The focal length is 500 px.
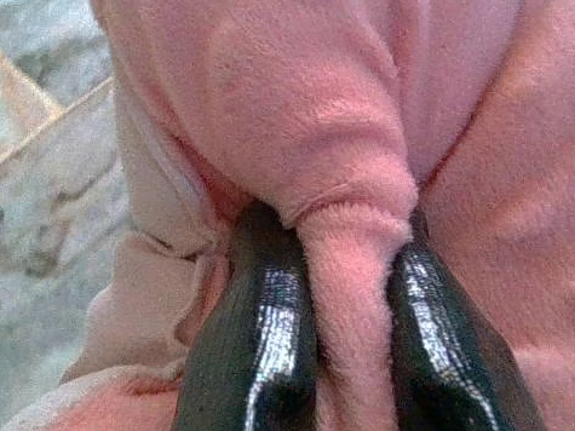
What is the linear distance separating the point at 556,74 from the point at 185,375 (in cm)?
8.5

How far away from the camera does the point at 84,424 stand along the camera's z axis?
0.09 m

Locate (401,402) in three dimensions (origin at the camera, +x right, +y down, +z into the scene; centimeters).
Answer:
(1.4, 2.3, 6.1)

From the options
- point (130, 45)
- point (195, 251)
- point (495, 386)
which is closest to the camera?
point (495, 386)

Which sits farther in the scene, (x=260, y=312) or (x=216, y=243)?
(x=216, y=243)

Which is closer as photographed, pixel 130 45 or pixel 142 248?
pixel 130 45

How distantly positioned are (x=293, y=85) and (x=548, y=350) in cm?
5.8

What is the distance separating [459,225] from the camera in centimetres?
9.3

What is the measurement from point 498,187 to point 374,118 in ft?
0.12

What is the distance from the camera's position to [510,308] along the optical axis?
3.31 inches

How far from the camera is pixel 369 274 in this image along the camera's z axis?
0.07m

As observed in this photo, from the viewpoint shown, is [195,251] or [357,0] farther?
[195,251]

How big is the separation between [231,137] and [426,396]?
46mm

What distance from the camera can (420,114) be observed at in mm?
90

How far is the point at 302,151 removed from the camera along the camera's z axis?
0.07 m

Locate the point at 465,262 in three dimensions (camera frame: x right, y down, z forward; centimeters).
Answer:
(3.3, 0.9, 9.1)

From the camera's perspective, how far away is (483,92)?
9.6 cm

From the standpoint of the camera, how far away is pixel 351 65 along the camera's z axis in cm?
7.2

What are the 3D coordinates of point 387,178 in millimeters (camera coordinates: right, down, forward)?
(14, -5, 69)

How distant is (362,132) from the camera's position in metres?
0.07

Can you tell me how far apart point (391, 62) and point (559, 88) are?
0.04 metres

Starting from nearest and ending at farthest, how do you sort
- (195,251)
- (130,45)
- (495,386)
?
(495,386), (130,45), (195,251)

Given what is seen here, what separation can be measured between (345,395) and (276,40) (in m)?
0.05
